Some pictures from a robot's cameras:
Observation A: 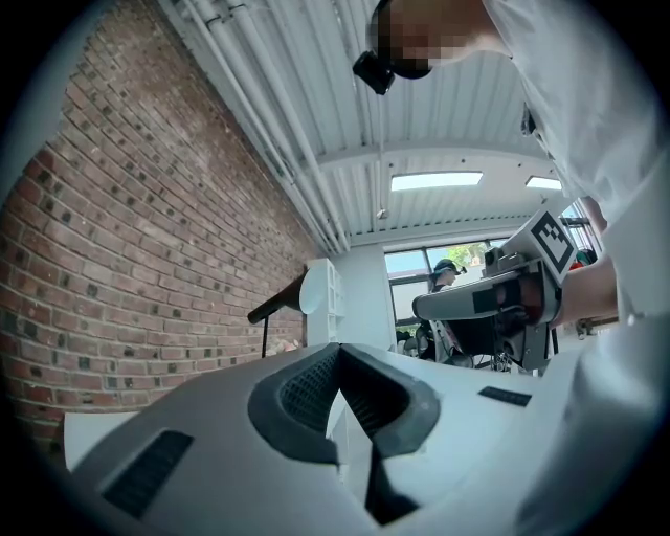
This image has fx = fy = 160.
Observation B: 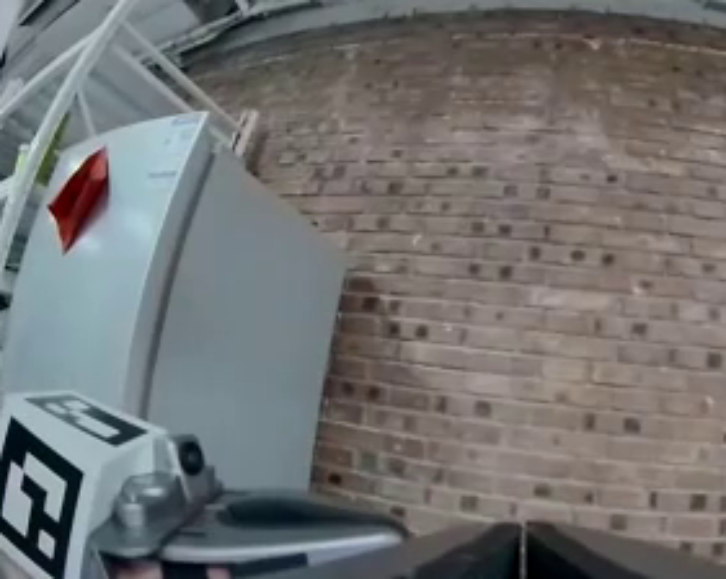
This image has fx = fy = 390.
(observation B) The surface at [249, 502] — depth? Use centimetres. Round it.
Roughly 19 centimetres.

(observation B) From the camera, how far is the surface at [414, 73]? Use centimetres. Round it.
Roughly 129 centimetres.

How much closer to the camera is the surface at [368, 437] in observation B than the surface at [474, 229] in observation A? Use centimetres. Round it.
173 centimetres.

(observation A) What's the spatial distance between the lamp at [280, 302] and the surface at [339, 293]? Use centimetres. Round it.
Roughly 200 centimetres.

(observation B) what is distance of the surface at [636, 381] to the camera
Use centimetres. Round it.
Roughly 72 centimetres.

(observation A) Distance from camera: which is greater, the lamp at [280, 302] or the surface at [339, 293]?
The surface at [339, 293].

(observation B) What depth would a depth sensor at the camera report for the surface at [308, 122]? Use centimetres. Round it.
Roughly 142 centimetres.

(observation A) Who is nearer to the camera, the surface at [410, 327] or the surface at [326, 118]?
The surface at [326, 118].

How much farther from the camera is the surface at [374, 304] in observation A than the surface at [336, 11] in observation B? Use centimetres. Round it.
116 centimetres.

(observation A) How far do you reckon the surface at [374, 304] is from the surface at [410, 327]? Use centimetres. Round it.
Roughly 91 centimetres.

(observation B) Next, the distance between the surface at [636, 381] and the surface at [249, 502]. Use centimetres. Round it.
Roughly 86 centimetres.

